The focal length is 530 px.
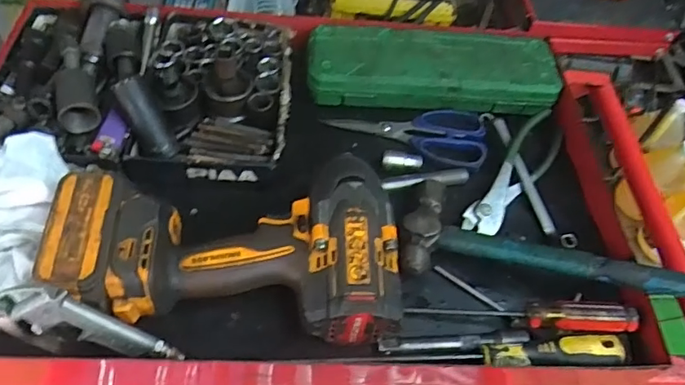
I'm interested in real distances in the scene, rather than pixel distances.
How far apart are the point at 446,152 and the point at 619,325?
22.9 cm

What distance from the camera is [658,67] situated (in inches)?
57.15

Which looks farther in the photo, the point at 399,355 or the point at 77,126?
the point at 77,126

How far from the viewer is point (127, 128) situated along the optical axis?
508mm

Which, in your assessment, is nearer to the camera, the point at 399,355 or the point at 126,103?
the point at 399,355

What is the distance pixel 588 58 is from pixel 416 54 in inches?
36.35

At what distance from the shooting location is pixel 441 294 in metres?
0.480

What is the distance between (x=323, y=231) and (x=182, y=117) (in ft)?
0.732

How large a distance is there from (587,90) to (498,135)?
0.213m

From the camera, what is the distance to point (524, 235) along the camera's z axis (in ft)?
1.711

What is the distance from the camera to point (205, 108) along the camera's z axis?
0.564 metres

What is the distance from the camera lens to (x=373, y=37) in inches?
24.09

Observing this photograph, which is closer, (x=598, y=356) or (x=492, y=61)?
(x=598, y=356)

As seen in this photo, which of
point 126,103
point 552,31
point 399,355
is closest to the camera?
point 399,355

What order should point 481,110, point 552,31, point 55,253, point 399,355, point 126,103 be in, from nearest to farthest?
1. point 55,253
2. point 399,355
3. point 126,103
4. point 481,110
5. point 552,31

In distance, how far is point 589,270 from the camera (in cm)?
44.4

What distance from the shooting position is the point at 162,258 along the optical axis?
0.406 m

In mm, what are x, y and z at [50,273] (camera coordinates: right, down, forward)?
(-208, 58, 380)

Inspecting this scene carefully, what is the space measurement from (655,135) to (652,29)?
1.333 ft

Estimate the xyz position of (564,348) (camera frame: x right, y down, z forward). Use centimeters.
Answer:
(17.1, 12.0, 41.0)

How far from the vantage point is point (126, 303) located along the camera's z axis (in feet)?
1.304

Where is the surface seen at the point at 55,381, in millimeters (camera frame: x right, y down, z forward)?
(-307, 202, 571)

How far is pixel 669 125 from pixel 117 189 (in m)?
1.625
